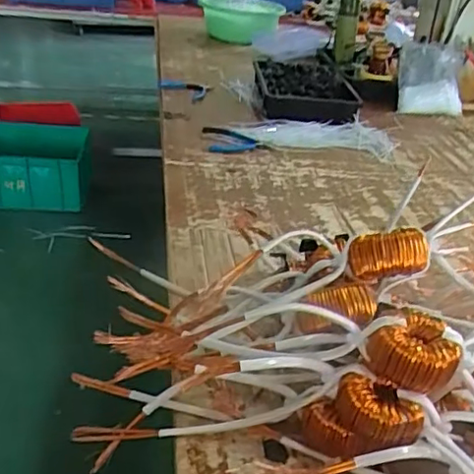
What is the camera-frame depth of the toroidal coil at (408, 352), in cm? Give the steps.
Edge pixels: (365, 352), (462, 352)
Real size across the view ≈ 8.6 cm
Size in pixels = 462 - 365 = 97 px
Focal length ≈ 610 px
Depth = focal length · real size / size in pixels = 610 · 8.6 / 97 = 54.1 cm
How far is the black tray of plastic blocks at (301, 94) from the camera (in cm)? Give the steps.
Edge pixels: (256, 92), (355, 89)
Real size across the view ≈ 26.3 cm
Size in pixels = √((355 - 256)² + (92 - 89)²) = 99 px
Depth = focal length · real size / size in pixels = 610 · 26.3 / 99 = 162.1 cm
